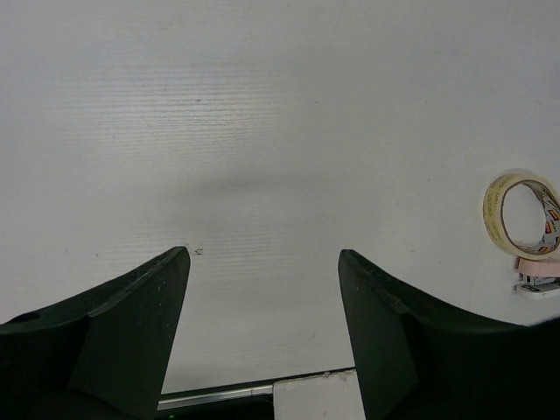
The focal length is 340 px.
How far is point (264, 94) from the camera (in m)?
0.292
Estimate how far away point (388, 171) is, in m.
0.325
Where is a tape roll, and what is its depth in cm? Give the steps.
Location: (494, 197)
Opposite edges: (521, 172), (521, 256)
Span in the image = 256 - 172 = 84 px
Actual span ≈ 8.7 cm
Depth = focal length * actual span / span in the image = 340 * 8.7 / 84 = 35.2 cm
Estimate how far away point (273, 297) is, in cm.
32.4
